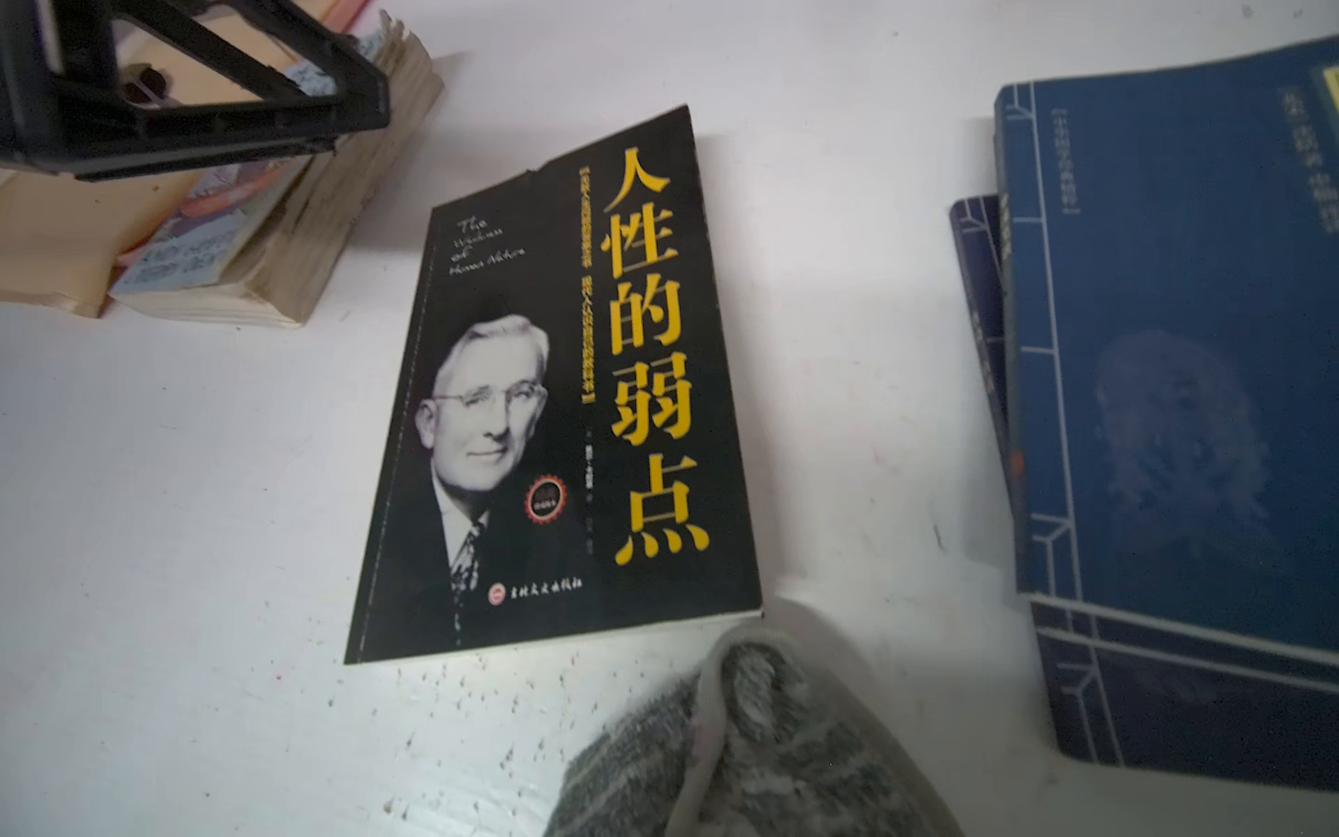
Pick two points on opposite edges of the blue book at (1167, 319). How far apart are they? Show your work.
Physical size: about 16.7 cm
Endpoints: (1167, 70), (1167, 768)
Size in pixels = 768 - 70 = 698 px
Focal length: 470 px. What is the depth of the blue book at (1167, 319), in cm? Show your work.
Distance = focal length * physical size / size in pixels = 470 * 16.7 / 698 = 11.2 cm
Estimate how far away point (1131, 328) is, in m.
0.111
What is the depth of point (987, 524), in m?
0.123
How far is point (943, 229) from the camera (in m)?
0.155
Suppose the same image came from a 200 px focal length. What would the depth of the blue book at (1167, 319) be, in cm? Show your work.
Distance = focal length * physical size / size in pixels = 200 * 16.7 / 698 = 4.8 cm
